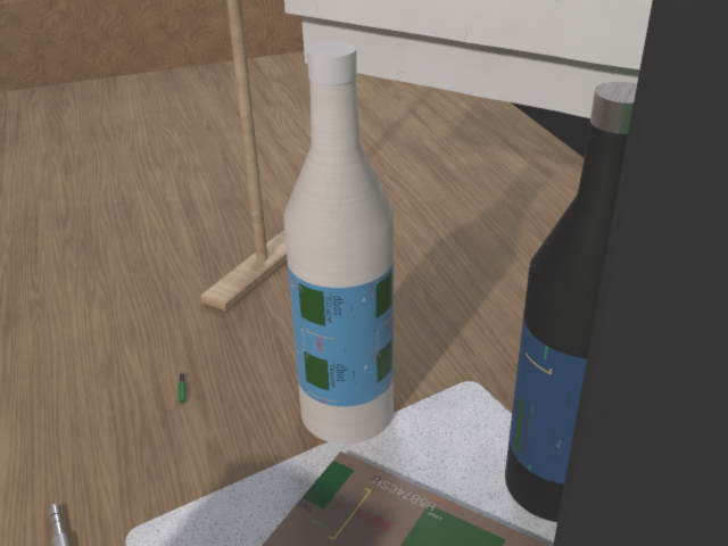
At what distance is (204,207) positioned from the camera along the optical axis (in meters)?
0.935

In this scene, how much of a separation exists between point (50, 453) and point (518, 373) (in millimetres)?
366

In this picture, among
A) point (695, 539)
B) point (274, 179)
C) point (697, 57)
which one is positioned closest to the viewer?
point (697, 57)

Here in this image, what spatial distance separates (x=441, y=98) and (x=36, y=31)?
63.2 cm

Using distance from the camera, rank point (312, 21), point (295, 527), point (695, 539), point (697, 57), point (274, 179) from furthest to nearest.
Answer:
point (274, 179) → point (312, 21) → point (295, 527) → point (695, 539) → point (697, 57)

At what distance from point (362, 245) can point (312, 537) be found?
20.1cm

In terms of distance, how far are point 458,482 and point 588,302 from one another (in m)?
0.202

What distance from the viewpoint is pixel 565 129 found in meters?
2.688

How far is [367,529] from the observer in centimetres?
54.2

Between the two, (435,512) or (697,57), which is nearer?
(697,57)

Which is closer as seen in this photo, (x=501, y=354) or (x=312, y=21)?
(x=312, y=21)

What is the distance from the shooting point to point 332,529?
1.781 feet

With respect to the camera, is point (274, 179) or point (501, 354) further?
point (274, 179)

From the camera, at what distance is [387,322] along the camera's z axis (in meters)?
0.576

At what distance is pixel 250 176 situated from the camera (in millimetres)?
761

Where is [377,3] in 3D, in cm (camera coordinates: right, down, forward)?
(1.0, -20.0, 59.2)

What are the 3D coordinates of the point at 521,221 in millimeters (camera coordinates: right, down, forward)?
(178, -58, 895)

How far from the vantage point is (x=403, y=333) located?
28.85 inches

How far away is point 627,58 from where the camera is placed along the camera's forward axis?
51.8cm

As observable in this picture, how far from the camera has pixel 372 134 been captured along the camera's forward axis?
1094 mm

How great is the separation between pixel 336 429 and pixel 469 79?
0.288 metres

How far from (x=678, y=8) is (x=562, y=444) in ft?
1.132

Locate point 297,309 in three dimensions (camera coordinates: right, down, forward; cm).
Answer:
(-4.8, 2.6, 56.7)
